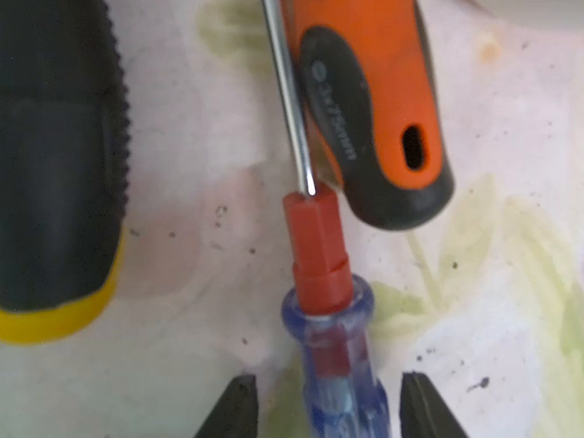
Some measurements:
### what is distance between the point at (x=479, y=158) and the screwdriver located at (x=343, y=417)
(in inches) Just the number.
2.7

### Between the point at (x=411, y=88) and the point at (x=213, y=279), which is further from where the shot was taken?
point at (x=213, y=279)

### If I'm looking through this camera, how far away is the point at (x=479, y=158) in inches? Just the number.
3.9

### Work out how far the screwdriver located at (x=343, y=417) is from the camera's viewpoint. (in inches) Just the number.
3.6

### In this picture, how far from the camera is the point at (x=345, y=355) in inches? Just the number.
3.4

### Give me the range from the camera to the point at (x=289, y=178). (in inches) Just the number.
3.6

### I want to know how far the point at (x=485, y=13) is from the camera. (in inches) Just the number.
3.5

### Report the depth value at the point at (x=319, y=319). (in inches) Just the number.
3.3

